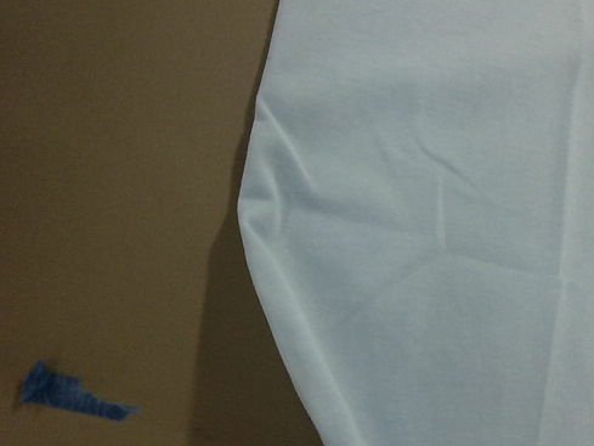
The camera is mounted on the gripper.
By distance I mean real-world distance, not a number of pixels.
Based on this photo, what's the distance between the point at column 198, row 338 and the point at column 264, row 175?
~6.4 cm
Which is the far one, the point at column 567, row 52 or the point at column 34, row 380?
The point at column 567, row 52
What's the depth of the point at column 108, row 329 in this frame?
~19.1 cm
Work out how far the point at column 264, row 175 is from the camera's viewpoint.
~21.5 cm
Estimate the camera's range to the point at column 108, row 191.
~20.0 cm
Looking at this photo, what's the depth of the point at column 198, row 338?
~19.7 cm
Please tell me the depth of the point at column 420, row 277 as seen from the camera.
~22.2 cm
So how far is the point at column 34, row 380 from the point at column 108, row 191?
~6.6 cm
